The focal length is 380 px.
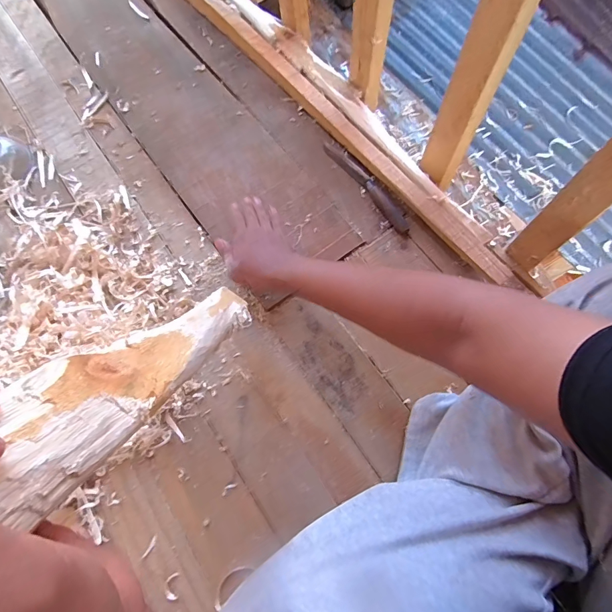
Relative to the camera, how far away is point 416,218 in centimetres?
61.0

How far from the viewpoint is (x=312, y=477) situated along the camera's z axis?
0.502m

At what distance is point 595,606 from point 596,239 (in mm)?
1227

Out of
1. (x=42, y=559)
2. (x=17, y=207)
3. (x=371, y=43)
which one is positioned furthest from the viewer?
(x=17, y=207)

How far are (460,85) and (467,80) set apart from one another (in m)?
0.014

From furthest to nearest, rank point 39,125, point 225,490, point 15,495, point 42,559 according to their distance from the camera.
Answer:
point 39,125 → point 225,490 → point 15,495 → point 42,559

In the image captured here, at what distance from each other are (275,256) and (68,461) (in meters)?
0.363

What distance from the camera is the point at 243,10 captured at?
75.4cm

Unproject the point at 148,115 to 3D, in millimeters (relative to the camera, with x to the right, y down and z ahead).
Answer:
(-291, -352, 709)

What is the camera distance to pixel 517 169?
126.7cm

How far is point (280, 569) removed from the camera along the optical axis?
0.336 meters

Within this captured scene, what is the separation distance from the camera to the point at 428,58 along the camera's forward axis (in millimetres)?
1325

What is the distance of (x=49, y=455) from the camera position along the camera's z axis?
5.43 inches

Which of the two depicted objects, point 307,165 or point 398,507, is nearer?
point 398,507

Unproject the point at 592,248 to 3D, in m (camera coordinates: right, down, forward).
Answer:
(0.926, -0.185, 1.238)

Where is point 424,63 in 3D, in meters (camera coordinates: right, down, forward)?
(0.409, -0.836, 1.322)

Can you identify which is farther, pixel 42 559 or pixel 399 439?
pixel 399 439

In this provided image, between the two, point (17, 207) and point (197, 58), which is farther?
point (197, 58)

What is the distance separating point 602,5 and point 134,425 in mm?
2119

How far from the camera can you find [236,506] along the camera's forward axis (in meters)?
0.491

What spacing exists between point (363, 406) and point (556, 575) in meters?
0.257

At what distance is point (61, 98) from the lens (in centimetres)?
74.3

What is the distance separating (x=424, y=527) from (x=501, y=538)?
0.068 metres
